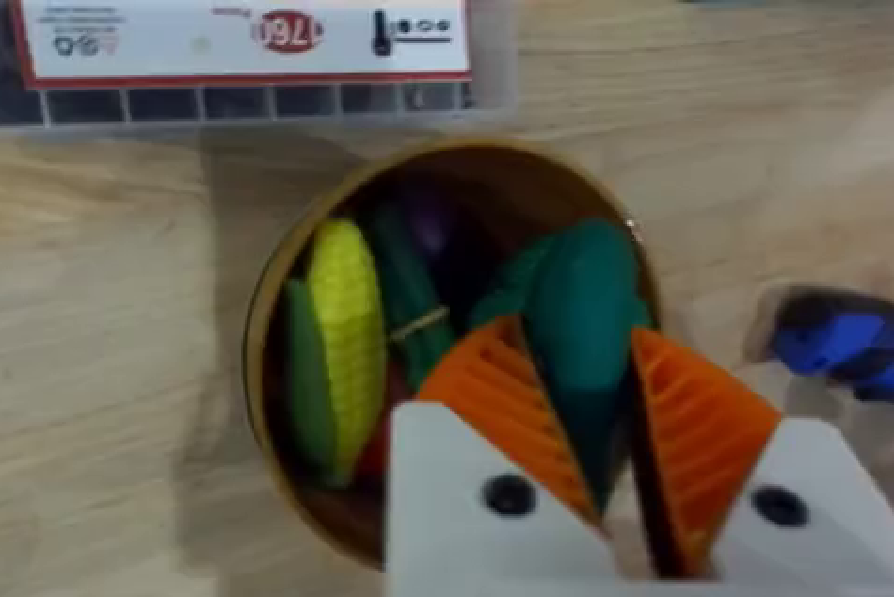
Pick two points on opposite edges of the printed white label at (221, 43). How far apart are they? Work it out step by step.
Actual span: about 15.0 cm
Edges: (27, 43), (465, 43)
Span in pixels = 465 - 27 = 438 px
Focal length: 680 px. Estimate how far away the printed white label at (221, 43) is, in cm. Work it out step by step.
Depth = focal length * actual span / span in pixels = 680 * 15.0 / 438 = 23.3 cm
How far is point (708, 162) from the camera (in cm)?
35.1
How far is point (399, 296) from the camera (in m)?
0.222
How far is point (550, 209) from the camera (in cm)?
24.4
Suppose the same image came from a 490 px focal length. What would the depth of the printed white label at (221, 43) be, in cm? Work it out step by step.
Depth = focal length * actual span / span in pixels = 490 * 15.0 / 438 = 16.8 cm
